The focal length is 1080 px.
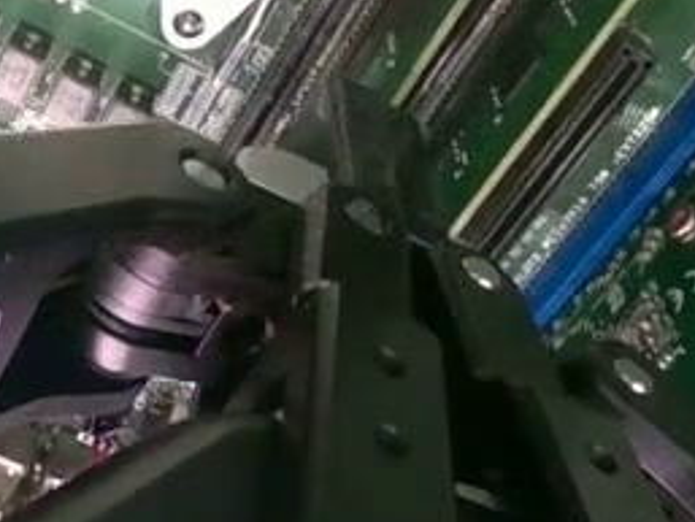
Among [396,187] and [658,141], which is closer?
[396,187]

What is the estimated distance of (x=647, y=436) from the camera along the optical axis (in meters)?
0.119

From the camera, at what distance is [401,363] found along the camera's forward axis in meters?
0.099

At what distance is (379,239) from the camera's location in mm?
125

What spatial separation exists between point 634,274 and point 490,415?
0.088m

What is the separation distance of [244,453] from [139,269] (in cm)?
3.2

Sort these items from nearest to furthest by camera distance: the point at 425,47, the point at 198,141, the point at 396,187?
1. the point at 198,141
2. the point at 396,187
3. the point at 425,47

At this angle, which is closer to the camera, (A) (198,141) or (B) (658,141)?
(A) (198,141)

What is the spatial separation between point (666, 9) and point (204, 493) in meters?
0.138

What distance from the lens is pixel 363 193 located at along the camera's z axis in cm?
13.5

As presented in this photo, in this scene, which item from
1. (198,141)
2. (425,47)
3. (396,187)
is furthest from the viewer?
(425,47)

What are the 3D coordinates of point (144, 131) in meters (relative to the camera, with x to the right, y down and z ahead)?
(-0.023, -0.015, 0.119)

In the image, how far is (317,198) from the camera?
0.422ft

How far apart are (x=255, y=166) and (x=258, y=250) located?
19mm

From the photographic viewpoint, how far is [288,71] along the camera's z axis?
190mm

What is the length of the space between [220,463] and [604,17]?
0.101m

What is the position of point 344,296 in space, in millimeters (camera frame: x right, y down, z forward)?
(0, 3, 106)

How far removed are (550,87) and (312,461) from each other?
10.1 cm

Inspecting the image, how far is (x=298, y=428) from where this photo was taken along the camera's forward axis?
8.7cm

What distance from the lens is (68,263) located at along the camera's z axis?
0.339 ft

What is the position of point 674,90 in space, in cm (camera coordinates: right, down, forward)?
(5.9, -3.1, 19.5)

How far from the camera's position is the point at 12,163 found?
3.94 inches
